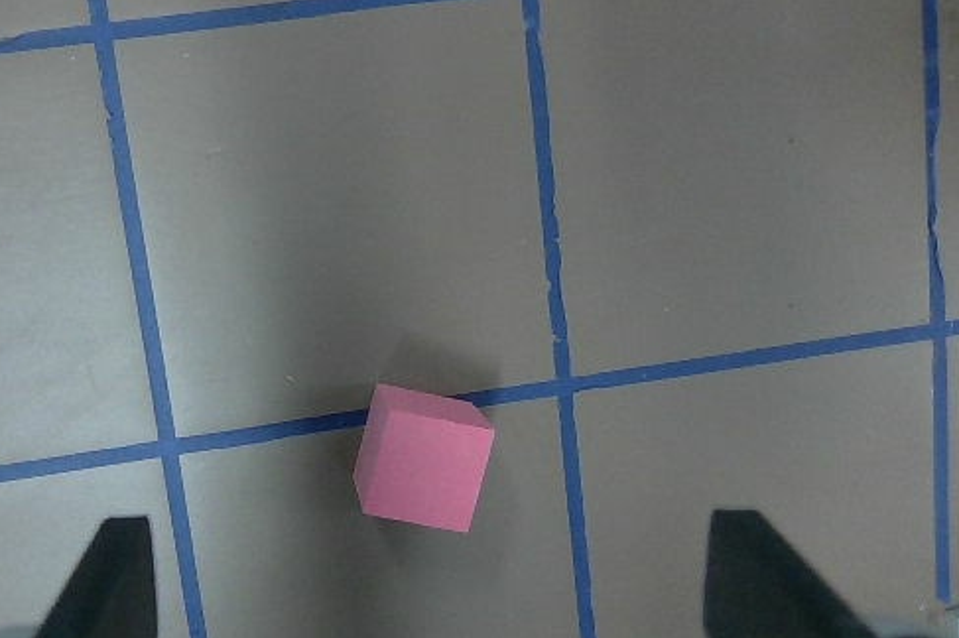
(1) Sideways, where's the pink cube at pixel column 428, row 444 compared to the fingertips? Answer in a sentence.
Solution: Taken left-right from the claw, the pink cube at pixel column 428, row 444 is located 1.7 cm to the right.
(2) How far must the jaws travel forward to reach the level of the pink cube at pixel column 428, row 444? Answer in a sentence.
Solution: The forward distance from the fingertips along the gripper's axis to the pink cube at pixel column 428, row 444 is 31.2 cm.
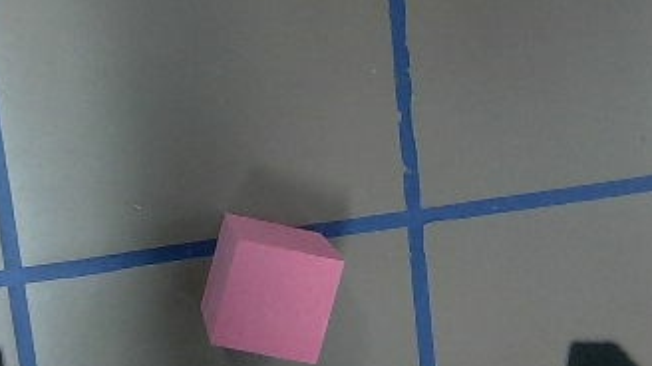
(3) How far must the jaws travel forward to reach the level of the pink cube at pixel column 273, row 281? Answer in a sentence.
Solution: The forward distance from the fingertips along the gripper's axis to the pink cube at pixel column 273, row 281 is 31.3 cm.
